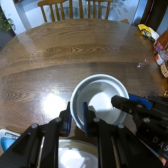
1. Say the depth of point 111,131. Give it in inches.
2.6
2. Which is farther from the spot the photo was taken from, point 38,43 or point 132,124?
point 38,43
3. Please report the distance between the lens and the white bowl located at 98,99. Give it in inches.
5.5
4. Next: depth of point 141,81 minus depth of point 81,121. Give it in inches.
3.9
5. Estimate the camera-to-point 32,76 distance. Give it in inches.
7.8
